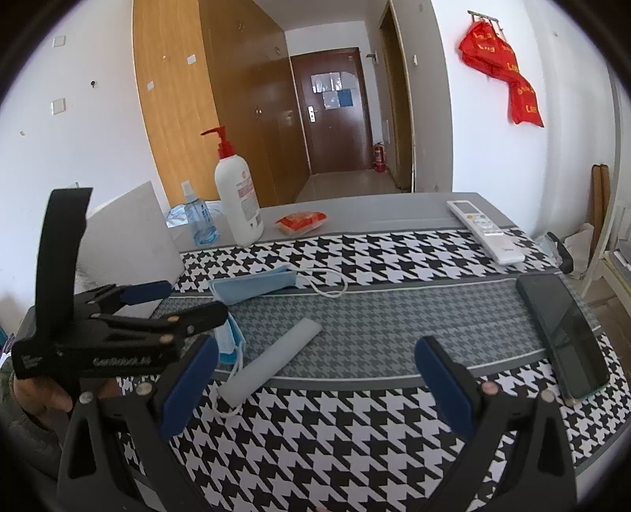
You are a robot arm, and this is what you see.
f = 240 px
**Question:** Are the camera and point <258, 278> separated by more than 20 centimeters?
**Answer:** Yes

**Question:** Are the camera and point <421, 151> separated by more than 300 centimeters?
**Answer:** No

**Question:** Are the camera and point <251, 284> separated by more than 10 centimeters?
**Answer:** Yes

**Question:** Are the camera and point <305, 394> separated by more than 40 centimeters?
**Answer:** No

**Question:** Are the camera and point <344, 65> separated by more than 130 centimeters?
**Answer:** Yes

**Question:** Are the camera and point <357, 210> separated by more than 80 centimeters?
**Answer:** No

